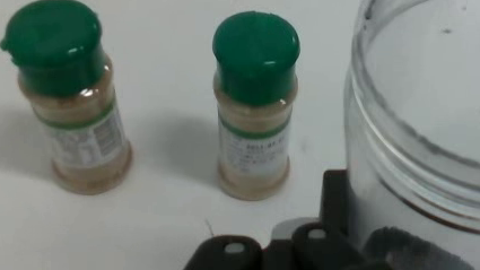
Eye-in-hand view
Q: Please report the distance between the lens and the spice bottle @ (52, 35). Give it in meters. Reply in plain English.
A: The estimated depth of the spice bottle @ (52, 35) from the camera is 0.271 meters.
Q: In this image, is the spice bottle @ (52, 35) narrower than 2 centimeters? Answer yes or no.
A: No
